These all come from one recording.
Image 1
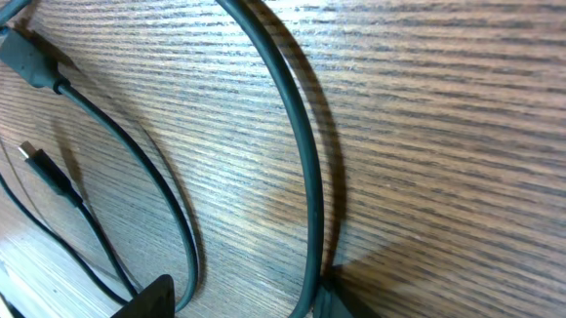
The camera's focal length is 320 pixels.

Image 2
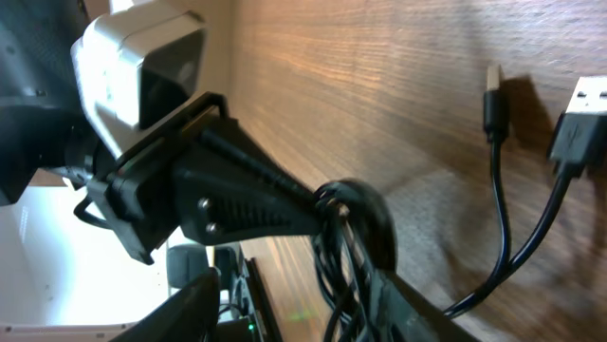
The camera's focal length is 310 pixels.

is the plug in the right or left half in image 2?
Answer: right
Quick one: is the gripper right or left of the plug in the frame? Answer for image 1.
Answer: right
